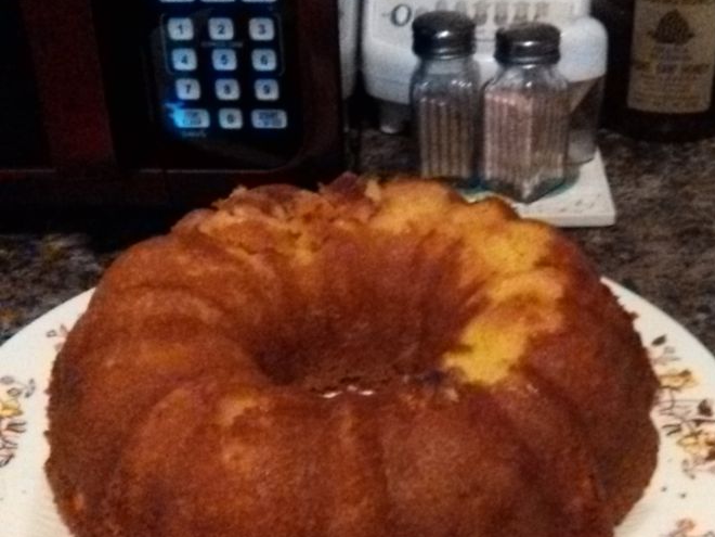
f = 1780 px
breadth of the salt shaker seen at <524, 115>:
0.048 meters
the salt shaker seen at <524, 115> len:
0.100 meters
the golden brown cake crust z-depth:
0.745 meters
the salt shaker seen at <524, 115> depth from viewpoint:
1.007 meters
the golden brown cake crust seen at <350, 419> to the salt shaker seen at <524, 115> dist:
0.320 meters
